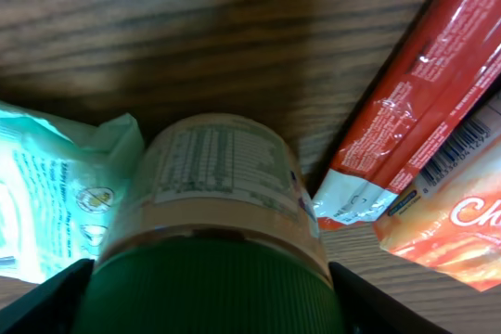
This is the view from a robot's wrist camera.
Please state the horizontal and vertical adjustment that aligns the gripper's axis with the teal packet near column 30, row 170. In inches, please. left: 2.5 in, up: 1.1 in
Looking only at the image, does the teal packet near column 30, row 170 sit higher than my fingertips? yes
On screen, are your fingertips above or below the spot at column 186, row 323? above
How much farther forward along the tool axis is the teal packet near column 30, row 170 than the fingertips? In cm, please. around 2.1 cm
